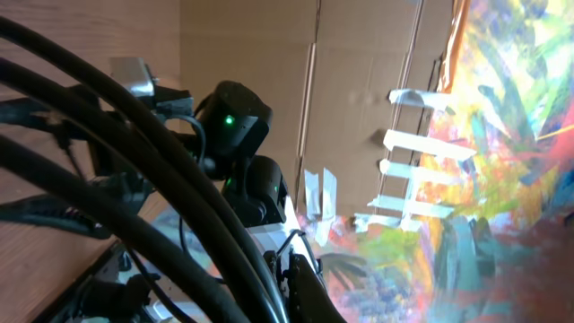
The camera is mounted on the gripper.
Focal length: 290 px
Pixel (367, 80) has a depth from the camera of 953 mm.
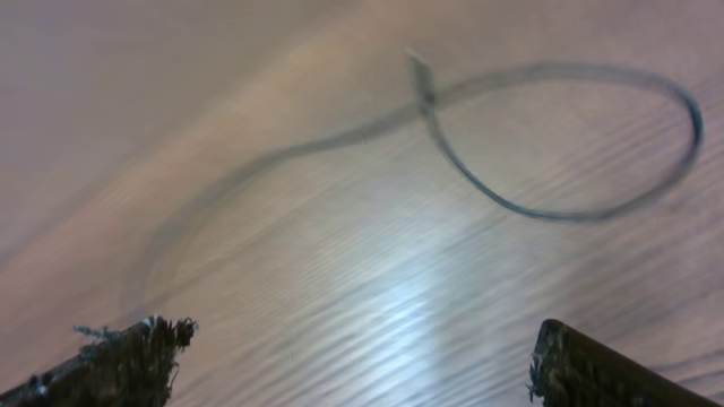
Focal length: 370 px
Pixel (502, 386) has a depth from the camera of 247 mm.
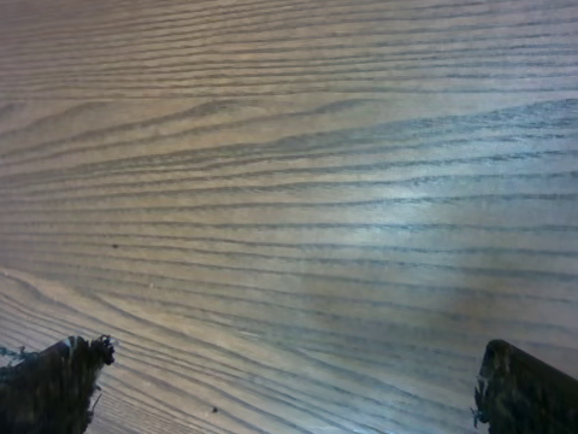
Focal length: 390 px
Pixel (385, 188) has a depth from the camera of 173 mm.
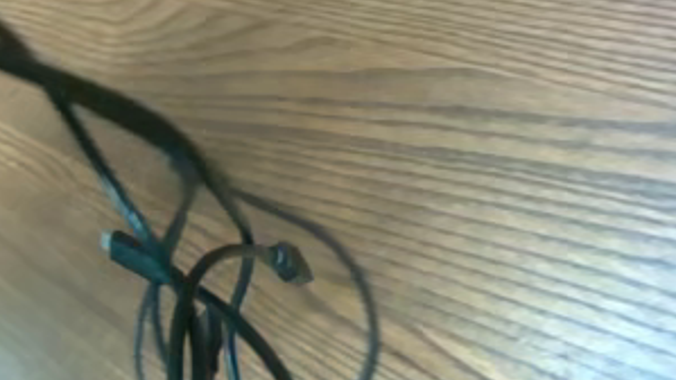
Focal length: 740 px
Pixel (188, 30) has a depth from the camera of 454 mm.
